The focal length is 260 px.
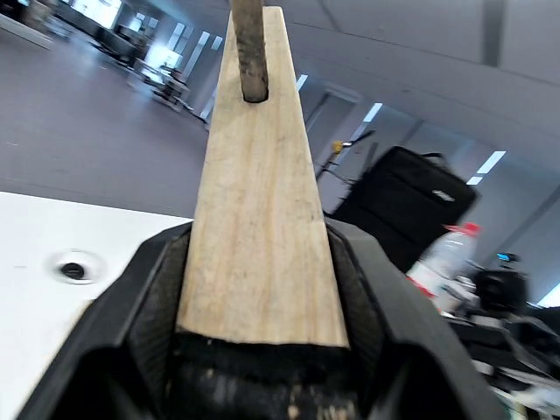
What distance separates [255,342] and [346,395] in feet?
0.08

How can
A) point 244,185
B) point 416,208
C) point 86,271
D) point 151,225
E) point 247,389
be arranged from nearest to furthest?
point 247,389 < point 244,185 < point 86,271 < point 151,225 < point 416,208

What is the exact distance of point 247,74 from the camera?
10.6 centimetres

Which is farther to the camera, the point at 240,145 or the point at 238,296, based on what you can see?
the point at 240,145

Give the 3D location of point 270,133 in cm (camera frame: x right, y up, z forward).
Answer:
(-0.3, 3.3, 9.9)

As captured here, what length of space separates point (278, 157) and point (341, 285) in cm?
5.0

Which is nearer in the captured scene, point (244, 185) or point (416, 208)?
point (244, 185)

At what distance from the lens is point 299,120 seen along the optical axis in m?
0.10

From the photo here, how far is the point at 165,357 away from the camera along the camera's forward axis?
6.0cm

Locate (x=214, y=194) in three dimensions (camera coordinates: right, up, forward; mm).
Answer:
(-21, 9, 86)

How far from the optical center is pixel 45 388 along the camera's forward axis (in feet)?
0.14

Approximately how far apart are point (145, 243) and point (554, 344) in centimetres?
34.2

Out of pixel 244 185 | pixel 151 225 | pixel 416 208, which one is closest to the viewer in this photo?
pixel 244 185

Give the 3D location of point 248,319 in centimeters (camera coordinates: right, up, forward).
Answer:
(-0.7, -2.4, 6.5)

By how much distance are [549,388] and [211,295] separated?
314mm

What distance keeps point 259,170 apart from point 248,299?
44mm

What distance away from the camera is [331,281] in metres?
0.07

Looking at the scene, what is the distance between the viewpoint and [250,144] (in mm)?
97

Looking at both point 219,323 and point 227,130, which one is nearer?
point 219,323

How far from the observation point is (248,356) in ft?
0.20

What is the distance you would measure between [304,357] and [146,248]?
46 mm

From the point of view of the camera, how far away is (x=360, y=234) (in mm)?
73

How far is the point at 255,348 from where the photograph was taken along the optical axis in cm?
6.2
